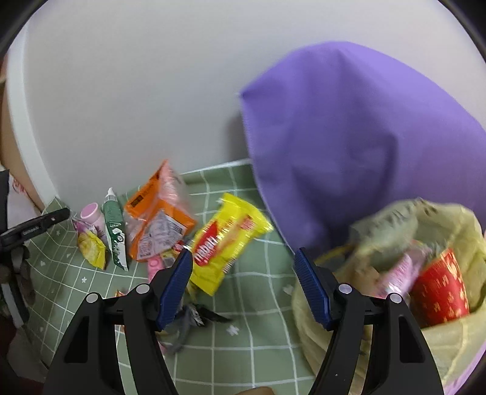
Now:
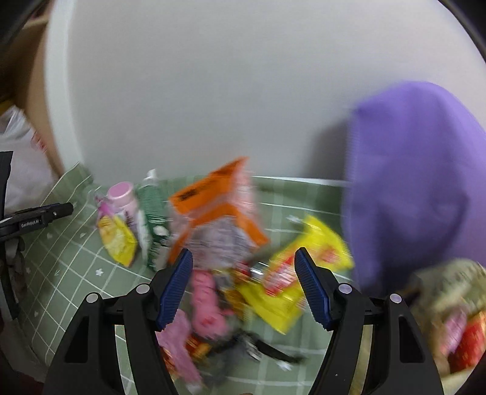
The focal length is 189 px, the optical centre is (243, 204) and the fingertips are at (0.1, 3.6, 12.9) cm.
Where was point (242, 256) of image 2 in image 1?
[175, 238]
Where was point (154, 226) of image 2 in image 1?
[112, 229]
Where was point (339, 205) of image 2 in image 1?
[253, 180]
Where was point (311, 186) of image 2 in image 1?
[226, 169]
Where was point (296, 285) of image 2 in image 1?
[221, 254]
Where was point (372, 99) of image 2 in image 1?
[258, 78]
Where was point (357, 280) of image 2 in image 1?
[286, 242]
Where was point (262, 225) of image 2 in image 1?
[189, 211]
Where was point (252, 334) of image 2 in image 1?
[199, 305]
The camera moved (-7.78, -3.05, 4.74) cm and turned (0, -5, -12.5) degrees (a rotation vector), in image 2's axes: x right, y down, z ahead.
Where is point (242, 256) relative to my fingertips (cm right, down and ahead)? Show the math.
Match in image 1: (175, 238)
Lens distortion: too large to triangulate
Depth by eye ≈ 20.2 cm
Right of the camera ≈ -0.1 cm
Down from the camera ≈ 5.8 cm
From the fingertips = (right, down, depth) - fingertips = (-0.1, 5.8, 20.2) - (0.1, 3.6, 12.9) = (-0.2, 2.2, 7.3) cm
Between the fingers? no
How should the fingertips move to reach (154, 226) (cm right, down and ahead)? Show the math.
Match in image 1: (112, 229)
Lens distortion: too large to triangulate
Depth by eye ≈ 21.8 cm
Right of the camera ≈ -11.2 cm
Down from the camera ≈ 2.8 cm
From the fingertips = (right, down, depth) - fingertips = (-11.2, 2.8, 21.8) - (0.1, 3.6, 12.9) = (-11.3, -0.8, 8.9) cm
Between the fingers? no
